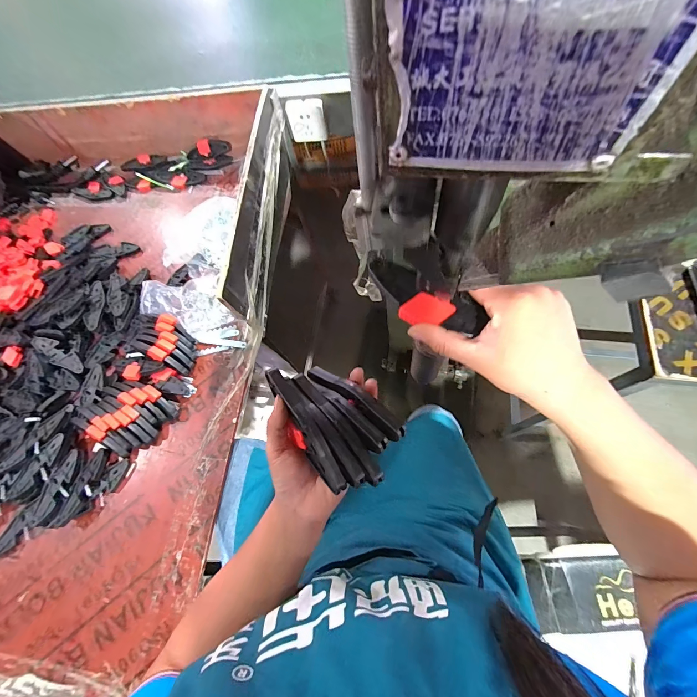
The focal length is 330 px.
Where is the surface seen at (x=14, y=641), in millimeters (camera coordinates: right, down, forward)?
(-529, 463, 516)

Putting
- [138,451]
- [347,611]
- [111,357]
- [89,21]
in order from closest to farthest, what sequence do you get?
[347,611], [138,451], [111,357], [89,21]

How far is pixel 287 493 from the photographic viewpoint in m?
0.318

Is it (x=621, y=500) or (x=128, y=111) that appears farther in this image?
(x=128, y=111)

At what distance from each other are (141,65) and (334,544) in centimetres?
158.9

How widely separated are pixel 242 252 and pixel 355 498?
495 millimetres

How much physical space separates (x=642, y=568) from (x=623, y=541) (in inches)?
1.37

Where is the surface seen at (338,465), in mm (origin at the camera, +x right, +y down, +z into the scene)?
(-9, 104, 289)

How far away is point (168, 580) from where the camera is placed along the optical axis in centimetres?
52.3

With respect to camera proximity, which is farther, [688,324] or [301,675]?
[688,324]

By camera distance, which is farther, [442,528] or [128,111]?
[128,111]

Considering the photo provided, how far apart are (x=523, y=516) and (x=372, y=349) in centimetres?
81.0

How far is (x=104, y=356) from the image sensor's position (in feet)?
2.278

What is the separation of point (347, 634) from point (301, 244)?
1600mm

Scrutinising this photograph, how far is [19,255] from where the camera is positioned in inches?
31.56

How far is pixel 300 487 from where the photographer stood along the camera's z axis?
31.7 cm

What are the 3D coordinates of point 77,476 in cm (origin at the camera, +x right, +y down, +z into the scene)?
(-49.5, 23.3, 59.5)

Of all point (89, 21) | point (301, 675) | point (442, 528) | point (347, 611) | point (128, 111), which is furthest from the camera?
point (89, 21)

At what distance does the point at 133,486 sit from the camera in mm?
595

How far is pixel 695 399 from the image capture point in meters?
1.333

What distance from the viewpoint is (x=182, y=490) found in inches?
22.76

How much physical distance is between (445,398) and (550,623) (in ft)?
2.471

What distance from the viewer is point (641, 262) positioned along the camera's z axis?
0.134 m
